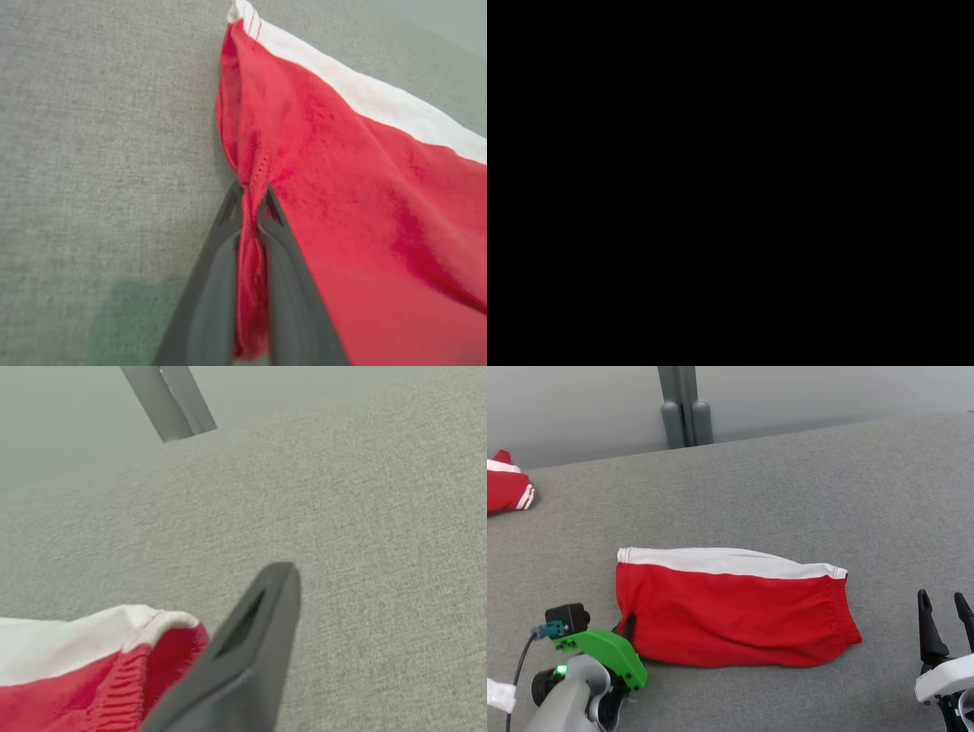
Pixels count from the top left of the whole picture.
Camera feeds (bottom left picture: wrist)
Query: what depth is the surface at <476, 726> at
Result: Roughly 18.5 centimetres from the viewpoint.
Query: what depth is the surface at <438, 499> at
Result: Roughly 27.8 centimetres from the viewpoint.
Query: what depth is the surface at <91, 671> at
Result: Roughly 23.4 centimetres from the viewpoint.
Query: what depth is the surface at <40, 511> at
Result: Roughly 44.1 centimetres from the viewpoint.
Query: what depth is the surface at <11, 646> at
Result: Roughly 26.8 centimetres from the viewpoint.
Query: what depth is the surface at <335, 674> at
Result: Roughly 22.3 centimetres from the viewpoint.
